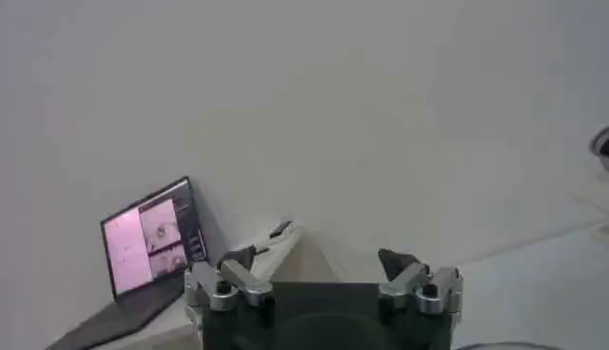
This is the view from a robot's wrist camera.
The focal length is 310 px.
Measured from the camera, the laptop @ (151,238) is 878 millimeters away.
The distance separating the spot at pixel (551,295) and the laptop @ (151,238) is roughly 900 millimeters.
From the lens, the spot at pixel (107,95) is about 886 millimeters away.
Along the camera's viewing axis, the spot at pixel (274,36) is 715 millimeters out.
